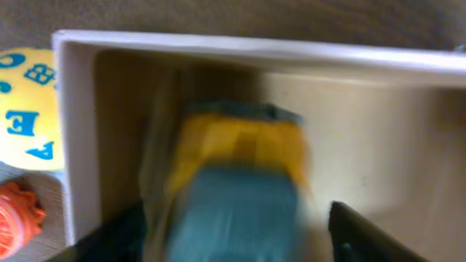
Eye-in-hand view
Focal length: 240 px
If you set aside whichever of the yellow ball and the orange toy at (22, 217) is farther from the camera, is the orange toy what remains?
no

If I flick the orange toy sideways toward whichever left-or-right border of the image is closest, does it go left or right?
left

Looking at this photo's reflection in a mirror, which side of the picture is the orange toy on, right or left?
right

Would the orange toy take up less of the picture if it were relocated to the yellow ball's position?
no

